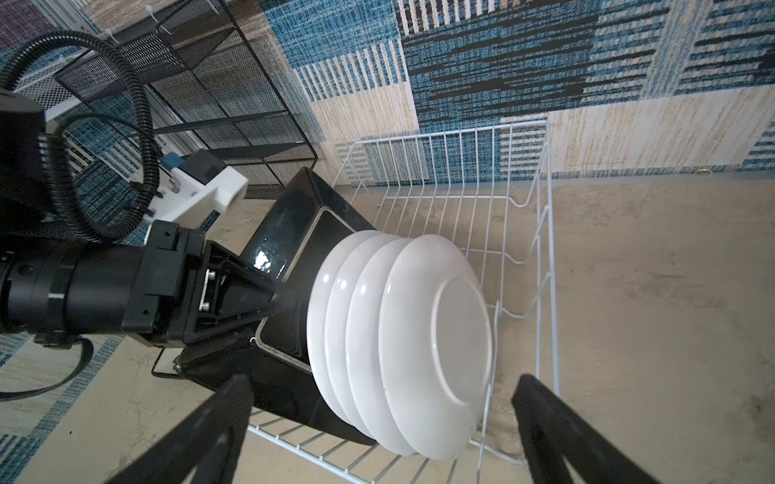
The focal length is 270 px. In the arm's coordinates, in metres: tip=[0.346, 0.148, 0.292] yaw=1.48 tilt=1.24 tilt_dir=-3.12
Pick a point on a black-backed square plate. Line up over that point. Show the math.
Black-backed square plate: at (294, 234)
Going straight down, the gripper lands at: (462, 471)
Gap right in the picture ~ -0.107 m
Gap up in the picture ~ 0.156 m
Picture right, in the arm's axes = (cos(yaw), sin(yaw)) = (cos(1.48), sin(1.48)) = (0.091, 0.996)
Picture up, in the arm's axes = (-sin(yaw), cos(yaw)) = (-0.996, 0.091)
Move = gap right * picture right + gap up * picture up = -0.107 * (0.091, 0.996) + 0.156 * (-0.996, 0.091) = (-0.165, -0.092) m
Target = tip + move = (0.346, 0.148) + (-0.165, -0.092) = (0.181, 0.056) m
Length of the move = sqrt((-0.165)**2 + (-0.092)**2) = 0.189 m
Lined up before the move (within 0.02 m)? 0.189 >= 0.02, so no
